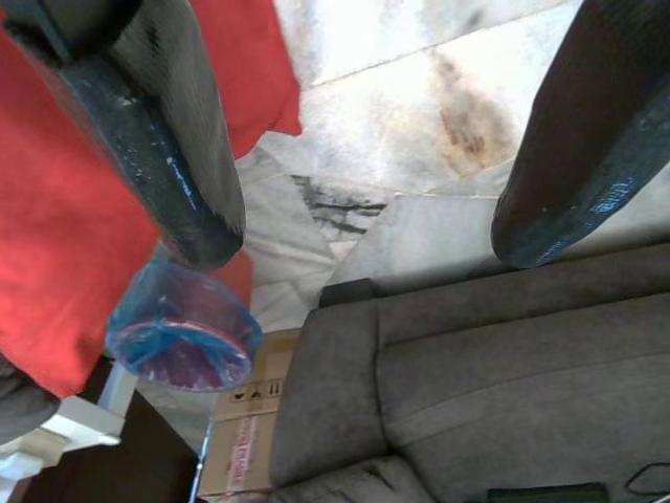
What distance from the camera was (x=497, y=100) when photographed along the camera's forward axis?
70.4 centimetres

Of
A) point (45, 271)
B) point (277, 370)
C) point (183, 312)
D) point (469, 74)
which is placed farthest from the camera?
point (277, 370)

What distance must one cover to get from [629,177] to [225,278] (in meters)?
0.852

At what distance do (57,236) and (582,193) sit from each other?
0.353 metres

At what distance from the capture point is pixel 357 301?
0.988 meters

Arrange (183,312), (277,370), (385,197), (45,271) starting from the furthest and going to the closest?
(277,370)
(385,197)
(183,312)
(45,271)

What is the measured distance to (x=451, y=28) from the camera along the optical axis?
625mm

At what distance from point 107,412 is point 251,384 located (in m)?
0.350

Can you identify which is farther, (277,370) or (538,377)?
(277,370)

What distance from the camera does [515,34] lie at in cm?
62.8

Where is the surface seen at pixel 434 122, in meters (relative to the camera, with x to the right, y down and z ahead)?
(0.174, -0.242, 0.737)

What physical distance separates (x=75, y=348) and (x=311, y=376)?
0.570 m

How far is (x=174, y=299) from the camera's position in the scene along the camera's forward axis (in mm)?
764

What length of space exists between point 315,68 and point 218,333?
0.499 m

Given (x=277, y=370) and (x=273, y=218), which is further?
(x=277, y=370)

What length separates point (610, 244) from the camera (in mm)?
941

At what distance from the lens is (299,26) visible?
0.626m

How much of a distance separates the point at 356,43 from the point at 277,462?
754mm

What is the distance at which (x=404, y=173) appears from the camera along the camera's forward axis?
32.12 inches

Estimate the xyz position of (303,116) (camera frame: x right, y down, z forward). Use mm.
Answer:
(-63, -250, 734)

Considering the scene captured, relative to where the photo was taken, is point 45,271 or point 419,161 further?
point 419,161

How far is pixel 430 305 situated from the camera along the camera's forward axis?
89.3cm

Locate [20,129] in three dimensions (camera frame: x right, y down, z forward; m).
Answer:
(-0.218, -0.088, 0.280)
